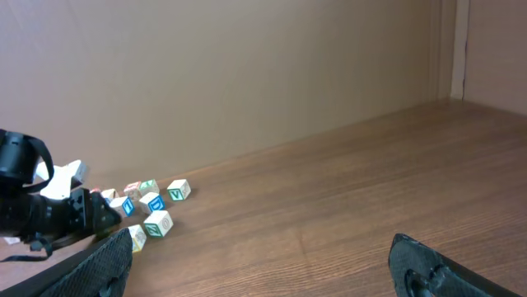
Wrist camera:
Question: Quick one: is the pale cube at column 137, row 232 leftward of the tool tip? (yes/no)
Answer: Yes

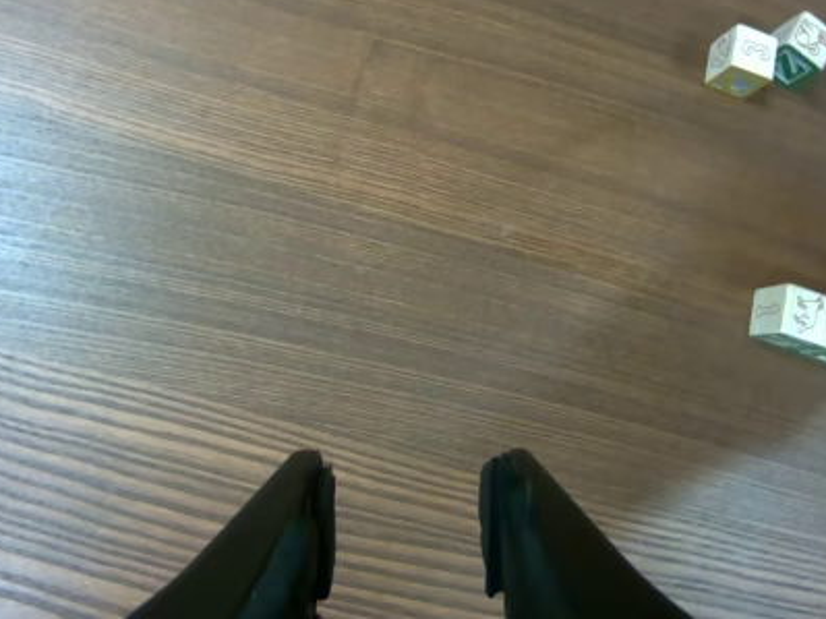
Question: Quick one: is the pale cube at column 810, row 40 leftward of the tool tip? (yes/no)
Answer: No

